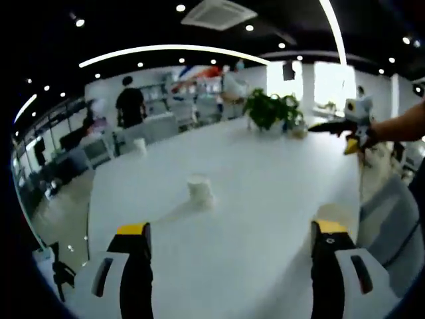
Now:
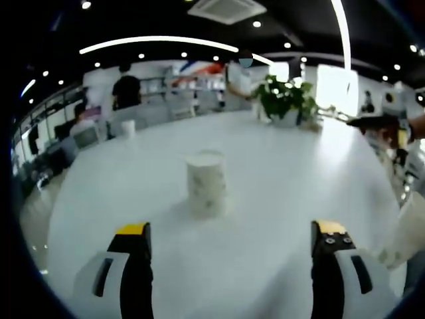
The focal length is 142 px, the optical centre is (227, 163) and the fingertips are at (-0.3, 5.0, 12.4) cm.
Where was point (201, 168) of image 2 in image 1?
[195, 185]
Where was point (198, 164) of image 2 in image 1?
[193, 182]
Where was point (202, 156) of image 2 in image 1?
[196, 177]
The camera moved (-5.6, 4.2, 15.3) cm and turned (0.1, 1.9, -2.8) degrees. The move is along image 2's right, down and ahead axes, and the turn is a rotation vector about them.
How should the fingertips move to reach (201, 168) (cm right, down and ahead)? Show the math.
In image 1: (195, 185)
Lens distortion: small
Without the rotation = (195, 185) rotated by (-0.1, -1.9, 2.8) degrees = (189, 184)
Disparity in y = 184 − 168 = 16 px
Pixels from centre = 184 − 163 = 21 px
Depth = (focal length × move down − pixels from centre × move ahead) ÷ disparity = (142 × 4.2 − 21 × 15.3) ÷ 16 = (596.4 − 321.3) ÷ 16 = 275.1 ÷ 16 = 17.2 cm
Right of the camera = (x − centre x) × depth ÷ focal length = (201 − 227) × 17.2 ÷ 142 = -3.1 cm
Down from the camera = (y − centre y) × depth ÷ focal length = (168 − 163) × 17.2 ÷ 142 = 0.6 cm
Offset = (right, down, depth) − fingertips = (-3.1, 0.6, 17.2) − (-0.3, 5.0, 12.4) = (-2.8, -4.4, 4.8) cm
Between the fingers? no
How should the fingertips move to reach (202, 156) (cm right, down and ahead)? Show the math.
In image 1: (196, 177)
Lens distortion: small
Without the rotation = (196, 177) rotated by (-0.1, -1.9, 2.8) degrees = (190, 176)
Disparity in y = 176 − 156 = 20 px
Pixels from centre = 176 − 163 = 13 px
Depth = (focal length × move down − pixels from centre × move ahead) ÷ disparity = (142 × 4.2 − 13 × 15.3) ÷ 20 = (596.4 − 198.9) ÷ 20 = 397.5 ÷ 20 = 19.9 cm
Right of the camera = (x − centre x) × depth ÷ focal length = (202 − 227) × 19.9 ÷ 142 = -3.5 cm
Down from the camera = (y − centre y) × depth ÷ focal length = (156 − 163) × 19.9 ÷ 142 = -1.0 cm
Offset = (right, down, depth) − fingertips = (-3.5, -1.0, 19.9) − (-0.3, 5.0, 12.4) = (-3.2, -6.0, 7.5) cm
Between the fingers? no
